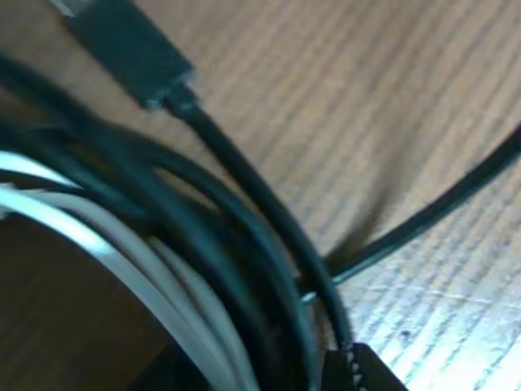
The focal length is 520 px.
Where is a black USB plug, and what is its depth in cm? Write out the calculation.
Location: (114, 31)
Edge pixels: (88, 50), (136, 6)
Span in pixels = √((136 − 88)² + (50 − 6)²) = 65 px
True span ≈ 1.6 cm
Depth = focal length × true span ÷ span in pixels = 520 × 1.6 ÷ 65 = 12.8 cm
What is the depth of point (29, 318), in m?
0.115
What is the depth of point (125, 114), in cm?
12.3
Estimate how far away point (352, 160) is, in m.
0.128
